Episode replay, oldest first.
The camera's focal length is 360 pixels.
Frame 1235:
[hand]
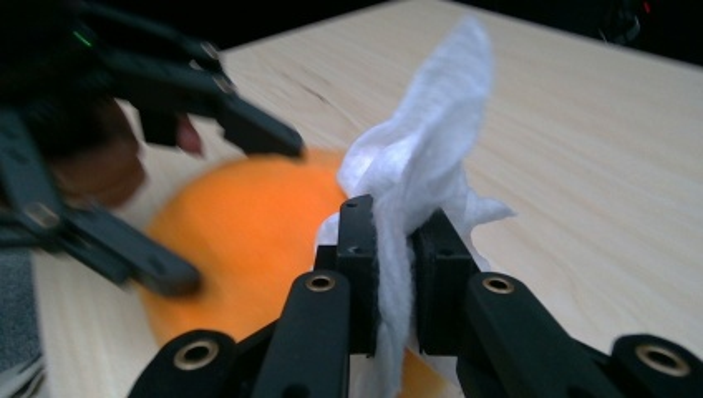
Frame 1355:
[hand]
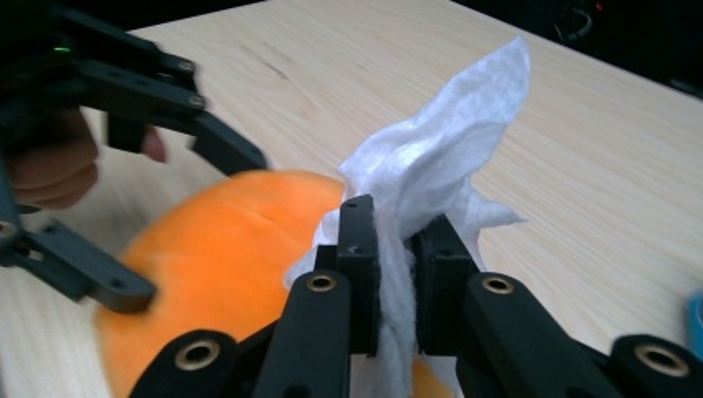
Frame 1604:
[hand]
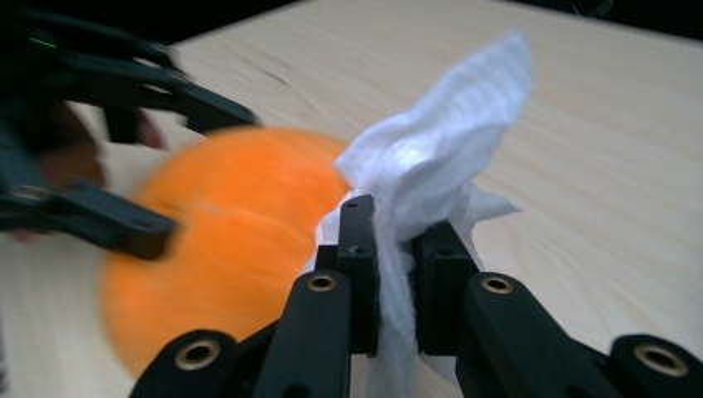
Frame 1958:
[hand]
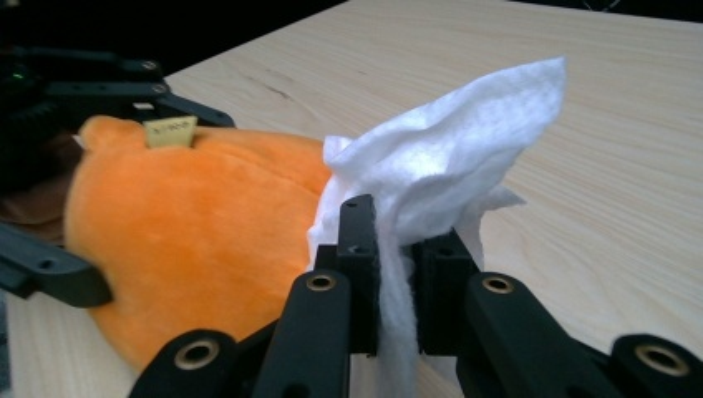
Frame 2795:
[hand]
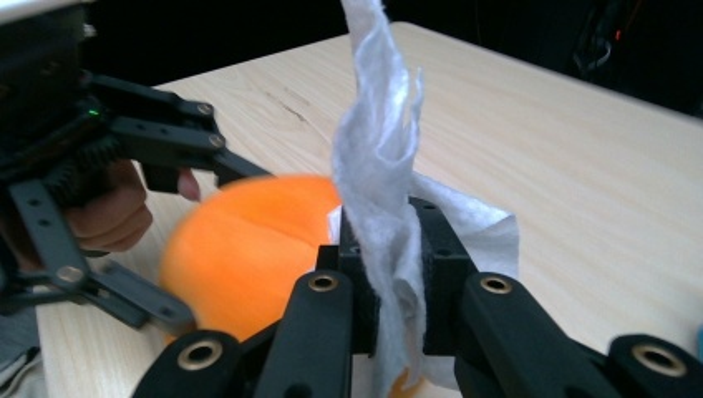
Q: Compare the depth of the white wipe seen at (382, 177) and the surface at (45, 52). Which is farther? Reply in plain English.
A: the surface at (45, 52)
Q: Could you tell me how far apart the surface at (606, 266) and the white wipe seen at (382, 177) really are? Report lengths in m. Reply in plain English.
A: That's roughly 0.25 m.
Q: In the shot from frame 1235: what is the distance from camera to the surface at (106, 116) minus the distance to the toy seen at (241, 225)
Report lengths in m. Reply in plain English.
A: 0.04 m farther.
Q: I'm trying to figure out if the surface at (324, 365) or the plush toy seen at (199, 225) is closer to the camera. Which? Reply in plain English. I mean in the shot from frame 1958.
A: The surface at (324, 365), by the look of it.
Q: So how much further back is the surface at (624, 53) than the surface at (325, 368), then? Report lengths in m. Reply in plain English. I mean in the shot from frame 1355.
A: 1.51 m behind.
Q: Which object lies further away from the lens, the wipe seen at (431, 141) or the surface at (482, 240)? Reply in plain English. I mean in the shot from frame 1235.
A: It would be the surface at (482, 240).
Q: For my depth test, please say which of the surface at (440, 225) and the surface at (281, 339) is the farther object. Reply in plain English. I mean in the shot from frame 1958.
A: My answer is the surface at (440, 225).
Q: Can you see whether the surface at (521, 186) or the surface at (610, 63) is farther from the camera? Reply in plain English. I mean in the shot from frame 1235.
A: Probably the surface at (610, 63).
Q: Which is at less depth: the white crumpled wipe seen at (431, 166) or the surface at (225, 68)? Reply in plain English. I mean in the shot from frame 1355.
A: Going with the white crumpled wipe seen at (431, 166).
